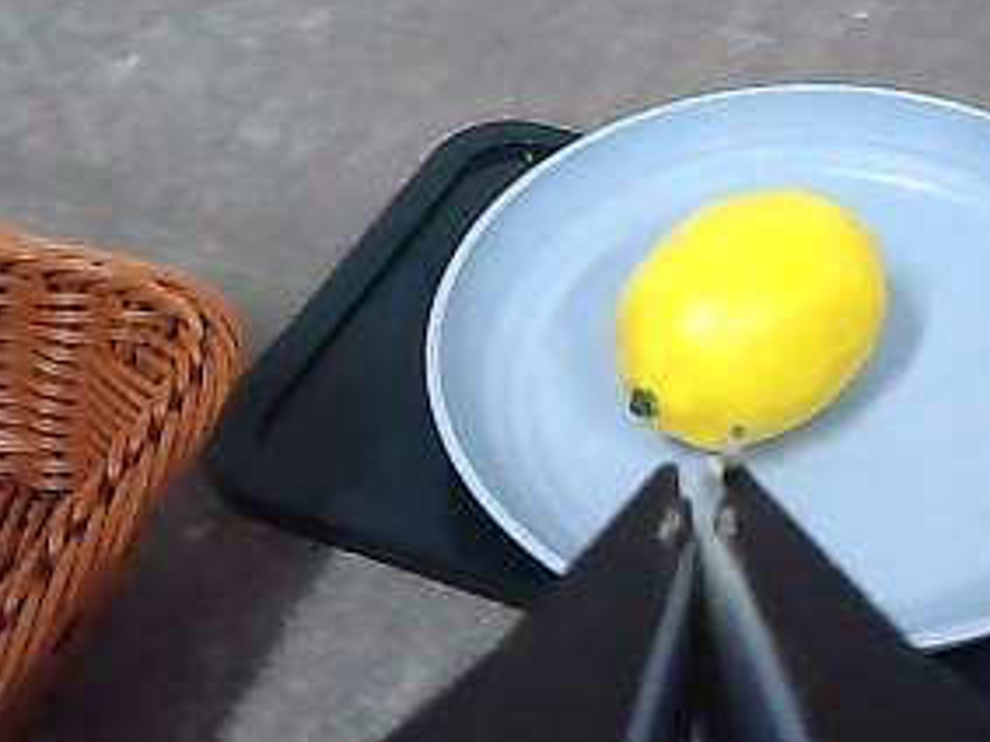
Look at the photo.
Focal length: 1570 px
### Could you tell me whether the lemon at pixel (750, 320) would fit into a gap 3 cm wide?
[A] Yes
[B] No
[B] No

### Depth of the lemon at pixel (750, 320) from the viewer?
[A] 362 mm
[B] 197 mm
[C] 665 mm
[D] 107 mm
[A] 362 mm

